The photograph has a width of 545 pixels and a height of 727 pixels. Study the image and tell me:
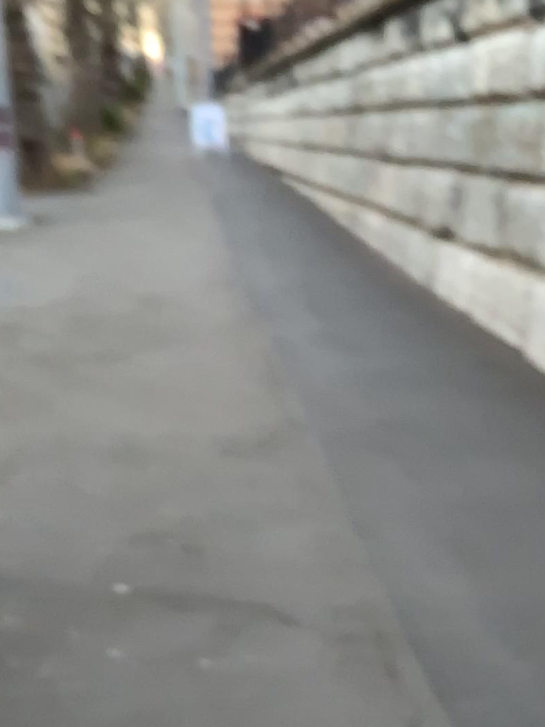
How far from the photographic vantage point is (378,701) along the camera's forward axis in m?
2.71

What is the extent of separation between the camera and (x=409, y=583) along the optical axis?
3.32 meters

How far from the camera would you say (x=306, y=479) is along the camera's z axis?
13.6ft

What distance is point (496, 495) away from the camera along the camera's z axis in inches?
156

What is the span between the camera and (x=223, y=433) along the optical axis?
15.3 feet

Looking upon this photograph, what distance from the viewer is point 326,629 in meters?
3.07

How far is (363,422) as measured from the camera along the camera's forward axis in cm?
475

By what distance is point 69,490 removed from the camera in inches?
163

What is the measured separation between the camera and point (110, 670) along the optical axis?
2905 millimetres
